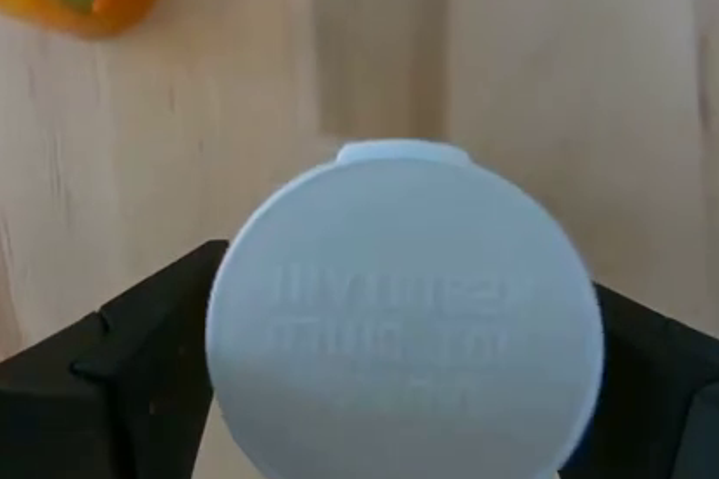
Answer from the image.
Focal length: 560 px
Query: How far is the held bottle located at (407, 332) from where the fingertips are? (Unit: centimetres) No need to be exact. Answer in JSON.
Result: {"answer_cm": 5}
